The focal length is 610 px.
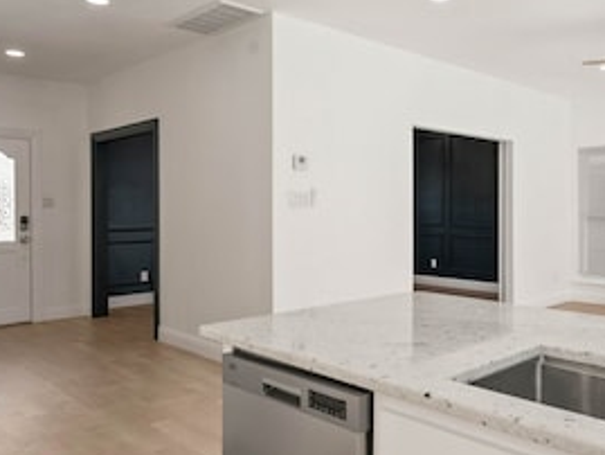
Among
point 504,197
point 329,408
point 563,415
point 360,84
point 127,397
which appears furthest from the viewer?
point 504,197

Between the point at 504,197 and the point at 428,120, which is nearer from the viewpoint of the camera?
the point at 428,120

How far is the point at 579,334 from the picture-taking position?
5.59ft

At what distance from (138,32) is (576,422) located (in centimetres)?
490

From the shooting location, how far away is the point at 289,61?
182 inches

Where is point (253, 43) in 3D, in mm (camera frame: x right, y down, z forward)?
(-334, -1391, 4733)

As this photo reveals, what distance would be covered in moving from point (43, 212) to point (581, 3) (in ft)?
18.8

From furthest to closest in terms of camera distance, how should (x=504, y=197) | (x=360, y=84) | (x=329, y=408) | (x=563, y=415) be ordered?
(x=504, y=197) > (x=360, y=84) > (x=329, y=408) > (x=563, y=415)

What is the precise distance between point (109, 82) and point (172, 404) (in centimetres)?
392

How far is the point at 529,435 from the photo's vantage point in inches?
42.6

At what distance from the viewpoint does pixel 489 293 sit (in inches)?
317

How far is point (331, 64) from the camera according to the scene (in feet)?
16.1

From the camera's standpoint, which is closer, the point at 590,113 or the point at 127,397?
the point at 127,397

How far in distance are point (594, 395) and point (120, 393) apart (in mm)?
3576

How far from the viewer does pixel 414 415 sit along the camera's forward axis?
1339mm

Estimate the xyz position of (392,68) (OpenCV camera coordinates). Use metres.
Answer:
(0.83, -1.41, 5.37)

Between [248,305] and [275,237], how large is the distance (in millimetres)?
624

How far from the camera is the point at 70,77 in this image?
6928mm

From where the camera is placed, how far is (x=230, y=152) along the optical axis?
16.5ft

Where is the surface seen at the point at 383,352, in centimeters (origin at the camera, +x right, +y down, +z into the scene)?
(22, 32, 160)

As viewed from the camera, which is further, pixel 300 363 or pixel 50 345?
pixel 50 345

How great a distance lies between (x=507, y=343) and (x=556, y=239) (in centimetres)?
633

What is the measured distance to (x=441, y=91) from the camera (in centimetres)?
582
